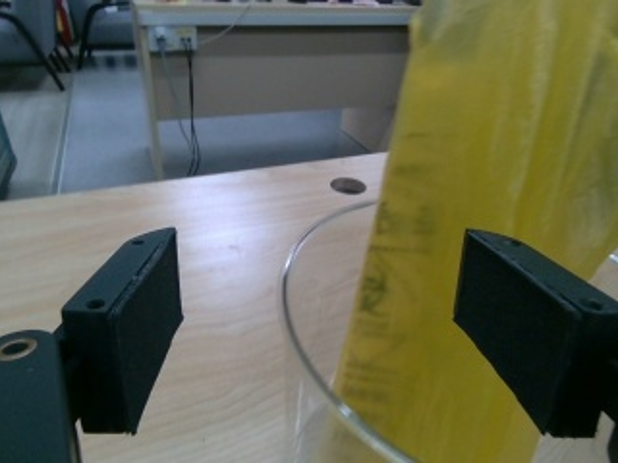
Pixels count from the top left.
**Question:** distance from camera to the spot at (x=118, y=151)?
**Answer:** 2036 millimeters

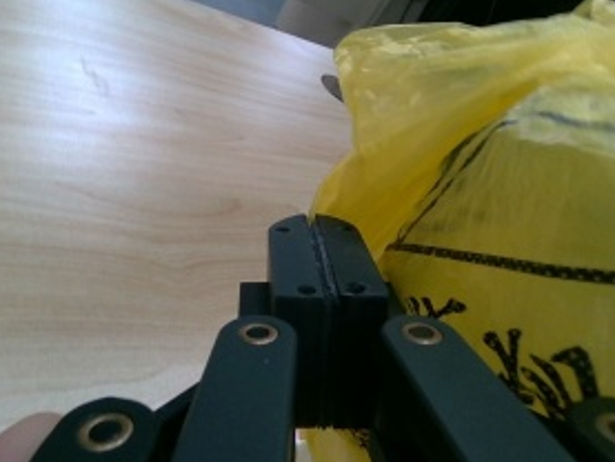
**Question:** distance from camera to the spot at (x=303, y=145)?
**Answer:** 356 millimeters

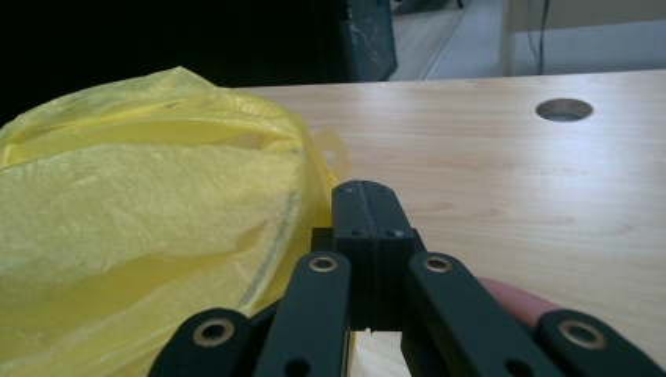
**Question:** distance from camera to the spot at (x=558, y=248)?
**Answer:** 231 millimeters

